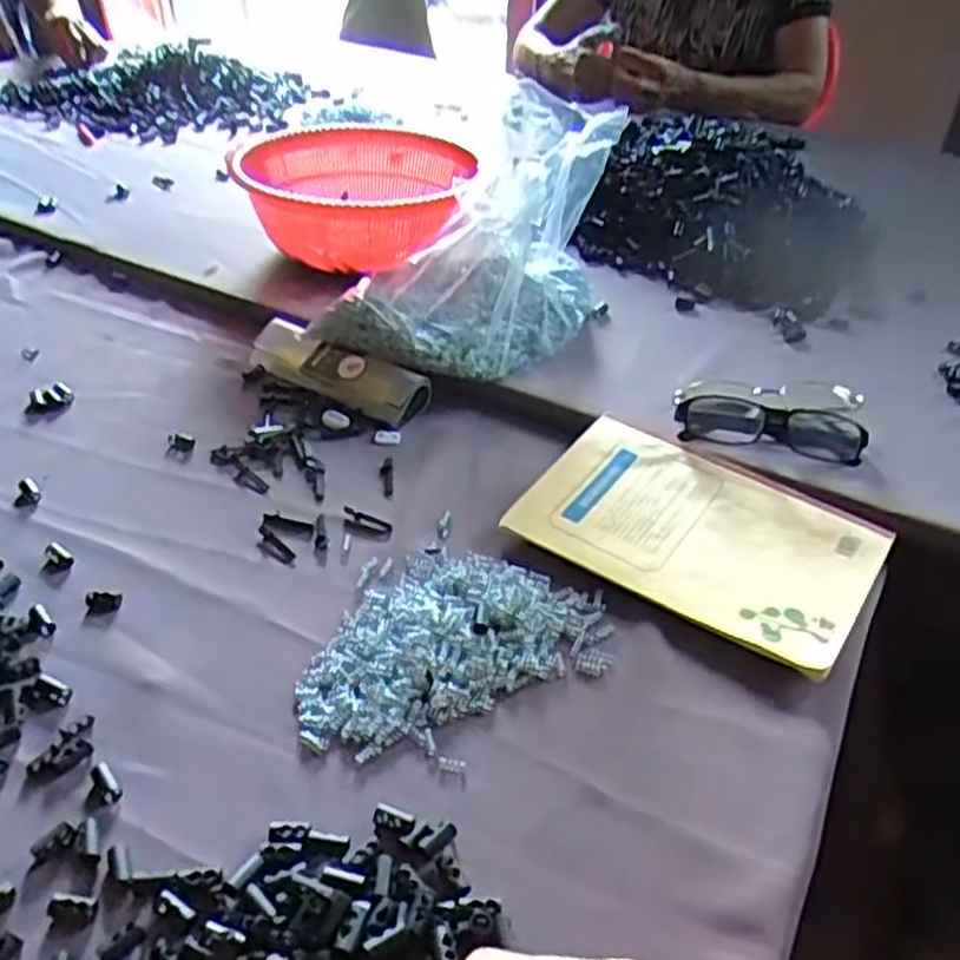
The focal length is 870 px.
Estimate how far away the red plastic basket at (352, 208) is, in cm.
82.1
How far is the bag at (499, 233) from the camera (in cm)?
66.8
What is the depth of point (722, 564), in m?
0.53
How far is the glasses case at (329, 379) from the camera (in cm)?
67.7
